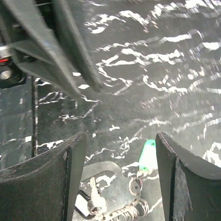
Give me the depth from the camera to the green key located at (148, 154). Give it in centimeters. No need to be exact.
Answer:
30 cm, roughly.
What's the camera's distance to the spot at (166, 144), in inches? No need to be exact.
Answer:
Around 4 in.
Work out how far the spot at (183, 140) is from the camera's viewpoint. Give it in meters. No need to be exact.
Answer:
Roughly 0.30 m.
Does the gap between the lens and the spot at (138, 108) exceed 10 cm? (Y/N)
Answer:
Y.
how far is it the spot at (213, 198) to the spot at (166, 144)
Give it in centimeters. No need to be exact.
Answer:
~6 cm
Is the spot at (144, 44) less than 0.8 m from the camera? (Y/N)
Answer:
Y.
